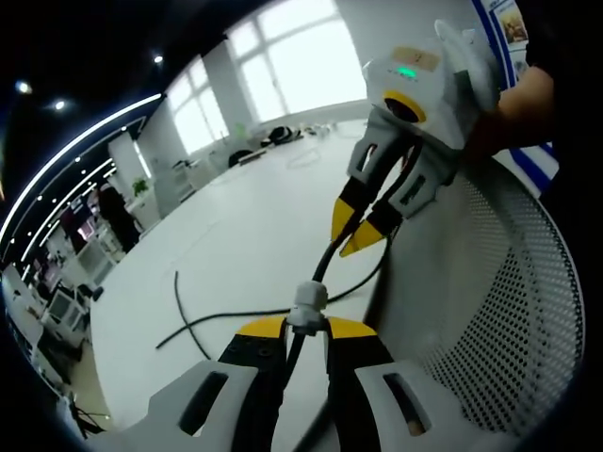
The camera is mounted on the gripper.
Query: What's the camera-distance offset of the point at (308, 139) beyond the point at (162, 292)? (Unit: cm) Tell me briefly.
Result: Something like 93.2 cm.
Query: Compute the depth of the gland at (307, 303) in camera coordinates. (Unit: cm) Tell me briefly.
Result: About 11.1 cm.
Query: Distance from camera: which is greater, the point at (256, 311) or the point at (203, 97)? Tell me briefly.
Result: The point at (203, 97) is deeper.
